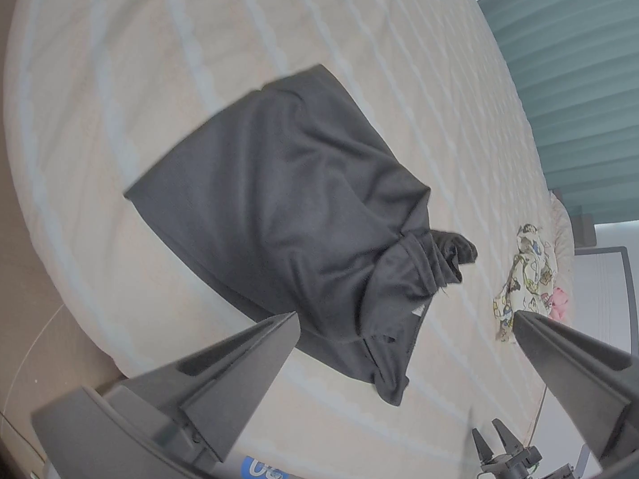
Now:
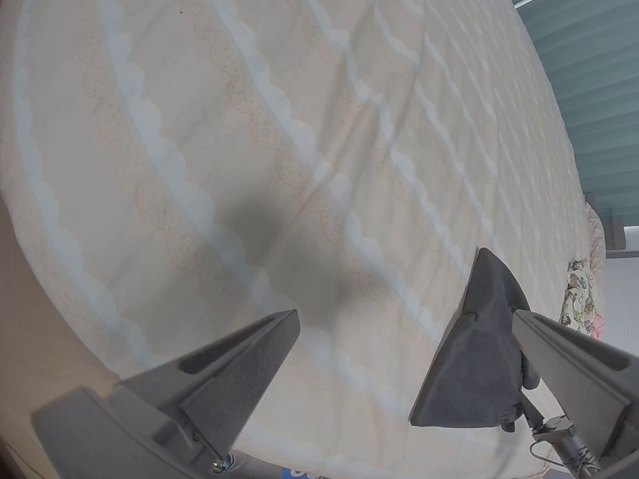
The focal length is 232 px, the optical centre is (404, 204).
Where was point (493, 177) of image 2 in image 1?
[364, 38]
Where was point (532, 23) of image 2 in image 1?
[493, 15]
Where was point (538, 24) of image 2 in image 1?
[499, 15]
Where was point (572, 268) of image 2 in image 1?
[523, 231]
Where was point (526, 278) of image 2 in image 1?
[424, 174]
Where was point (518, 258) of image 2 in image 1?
[406, 140]
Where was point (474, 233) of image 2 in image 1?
[314, 57]
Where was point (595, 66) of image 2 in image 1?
[555, 54]
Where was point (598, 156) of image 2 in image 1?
[563, 148]
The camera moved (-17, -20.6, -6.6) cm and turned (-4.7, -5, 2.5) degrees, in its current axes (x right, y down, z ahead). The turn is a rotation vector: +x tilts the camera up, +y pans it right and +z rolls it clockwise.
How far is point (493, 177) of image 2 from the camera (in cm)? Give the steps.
Same point in image 1: (364, 38)
Lens distortion: too large to triangulate
Depth by eye ≈ 32.3 cm
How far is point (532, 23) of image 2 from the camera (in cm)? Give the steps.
Same point in image 1: (493, 15)
Lens distortion: too large to triangulate
Depth by eye ≈ 103.9 cm
